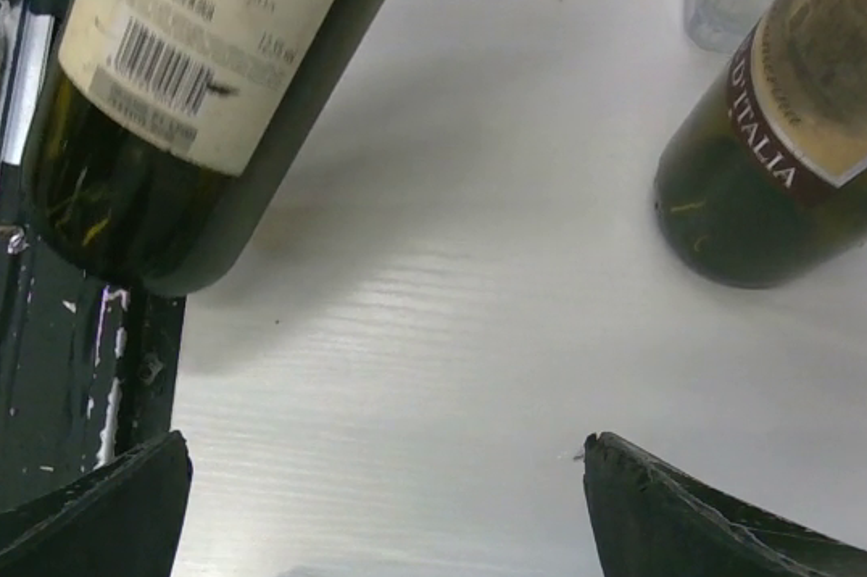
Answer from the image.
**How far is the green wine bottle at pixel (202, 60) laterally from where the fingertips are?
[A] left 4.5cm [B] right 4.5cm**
[A] left 4.5cm

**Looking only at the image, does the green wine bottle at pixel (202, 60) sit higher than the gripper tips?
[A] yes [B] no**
[A] yes

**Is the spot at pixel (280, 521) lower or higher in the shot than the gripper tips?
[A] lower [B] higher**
[A] lower

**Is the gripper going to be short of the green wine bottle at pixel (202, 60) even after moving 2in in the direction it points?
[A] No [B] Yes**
[B] Yes

